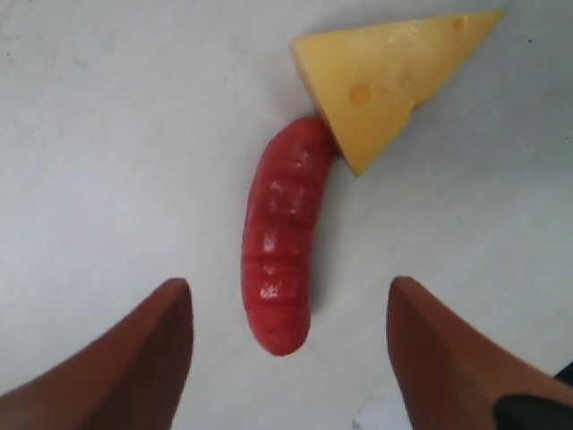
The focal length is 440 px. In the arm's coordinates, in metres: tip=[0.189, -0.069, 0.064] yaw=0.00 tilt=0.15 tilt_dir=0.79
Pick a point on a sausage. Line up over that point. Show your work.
Sausage: pixel (282, 242)
Going straight down, the gripper lands at: (276, 253)
Error right in the image ≈ 0.002 m
Error up in the image ≈ 0.004 m
Image right, in the arm's axes = (cos(yaw), sin(yaw)) = (cos(0.00), sin(0.00)) = (1.000, 0.000)
Image up, in the arm's axes = (-sin(yaw), cos(yaw)) = (0.000, 1.000)
Move = error right × image right + error up × image up = 0.002 × (1.000, 0.000) + 0.004 × (0.000, 1.000) = (0.002, 0.004) m
New position = tip + move = (0.189, -0.069) + (0.002, 0.004) = (0.191, -0.065) m
Distance to move = √(0.002² + 0.004²) = 0.004 m
Already lined up (within 0.02 m)? 0.004 < 0.02, so yes
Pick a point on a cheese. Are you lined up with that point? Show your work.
Cheese: pixel (384, 81)
Going straight down, the gripper lands at: (276, 253)
Error right in the image ≈ 0.035 m
Error up in the image ≈ 0.061 m
Image right, in the arm's axes = (cos(yaw), sin(yaw)) = (cos(0.00), sin(0.00)) = (1.000, 0.000)
Image up, in the arm's axes = (-sin(yaw), cos(yaw)) = (0.000, 1.000)
Move = error right × image right + error up × image up = 0.035 × (1.000, 0.000) + 0.061 × (0.000, 1.000) = (0.035, 0.061) m
New position = tip + move = (0.189, -0.069) + (0.035, 0.061) = (0.224, -0.008) m
Distance to move = √(0.035² + 0.061²) = 0.070 m
Lined up (within 0.02 m)? 0.070 ≥ 0.02, so no
